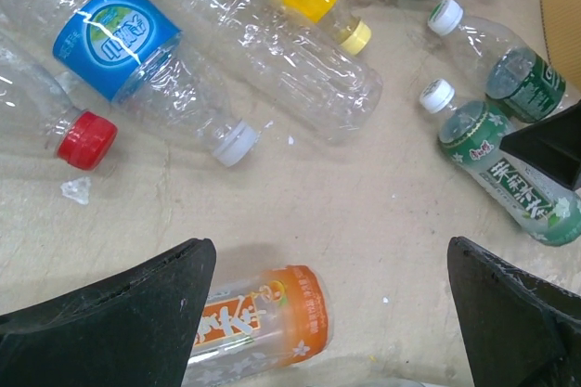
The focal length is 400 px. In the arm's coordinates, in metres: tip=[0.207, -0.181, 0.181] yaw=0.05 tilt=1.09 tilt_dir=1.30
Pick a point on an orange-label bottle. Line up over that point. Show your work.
Orange-label bottle: at (265, 321)
Spot straight below the gripper: (217, 245)
Offset right in the image ≈ 0.017 m
Offset up in the image ≈ -0.045 m
Image right, in the arm's axes = (cos(yaw), sin(yaw)) = (cos(0.05), sin(0.05)) = (0.999, 0.050)
Image up, in the arm's axes = (-sin(yaw), cos(yaw)) = (-0.050, 0.999)
Move = offset right × image right + offset up × image up = 0.017 × (0.999, 0.050) + (-0.045) × (-0.050, 0.999) = (0.019, -0.044) m
Goal = tip + move = (0.207, -0.181) + (0.019, -0.044) = (0.226, -0.225) m
Length of the move = √(0.019² + (-0.044)²) = 0.048 m
Lined up before moving (within 0.02 m)? 0.048 ≥ 0.02, so no
